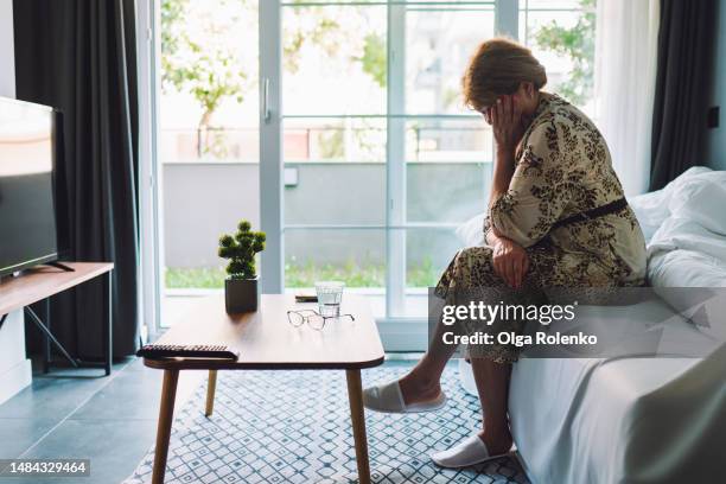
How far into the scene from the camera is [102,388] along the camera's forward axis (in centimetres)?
275

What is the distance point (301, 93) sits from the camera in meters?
3.31

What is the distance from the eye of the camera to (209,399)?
239cm

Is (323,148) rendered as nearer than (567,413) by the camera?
No

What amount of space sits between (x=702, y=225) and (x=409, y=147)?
1.54 metres

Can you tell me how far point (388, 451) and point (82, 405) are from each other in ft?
4.01

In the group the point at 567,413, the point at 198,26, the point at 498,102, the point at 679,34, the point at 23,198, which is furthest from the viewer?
the point at 198,26

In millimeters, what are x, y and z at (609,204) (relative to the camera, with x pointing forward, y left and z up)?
(1864, -686, 104)

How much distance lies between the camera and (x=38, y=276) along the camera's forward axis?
254 centimetres

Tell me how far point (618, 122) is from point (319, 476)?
220 centimetres

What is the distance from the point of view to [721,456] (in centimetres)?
115

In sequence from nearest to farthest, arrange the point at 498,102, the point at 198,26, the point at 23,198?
the point at 498,102, the point at 23,198, the point at 198,26

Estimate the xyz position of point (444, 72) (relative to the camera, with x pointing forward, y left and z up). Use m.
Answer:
(3.31, -0.40, 0.84)

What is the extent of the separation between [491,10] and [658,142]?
3.34 feet

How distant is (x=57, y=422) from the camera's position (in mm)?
2344

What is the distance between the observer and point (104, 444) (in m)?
2.16

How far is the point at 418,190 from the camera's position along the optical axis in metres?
3.37

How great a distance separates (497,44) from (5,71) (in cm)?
189

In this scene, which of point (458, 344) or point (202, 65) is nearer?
point (458, 344)

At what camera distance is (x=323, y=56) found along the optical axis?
10.9 ft

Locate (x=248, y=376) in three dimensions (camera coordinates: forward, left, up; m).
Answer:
(2.91, 0.50, -0.59)

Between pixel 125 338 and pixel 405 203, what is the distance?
4.94 feet

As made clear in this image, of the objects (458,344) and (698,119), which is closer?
(458,344)
